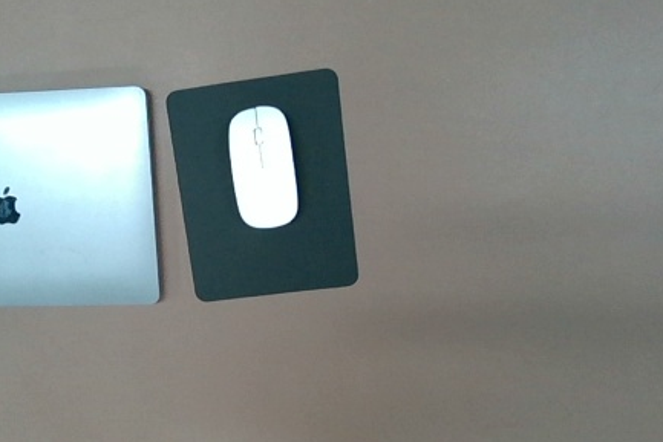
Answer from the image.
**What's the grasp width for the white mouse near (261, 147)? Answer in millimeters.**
58 millimeters

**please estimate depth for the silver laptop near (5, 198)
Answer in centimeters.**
58.8 centimeters

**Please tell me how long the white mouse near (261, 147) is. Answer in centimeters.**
11.1 centimeters

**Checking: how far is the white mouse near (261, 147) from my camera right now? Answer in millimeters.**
555 millimeters

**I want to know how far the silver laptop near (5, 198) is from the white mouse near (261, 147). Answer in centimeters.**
26.0 centimeters

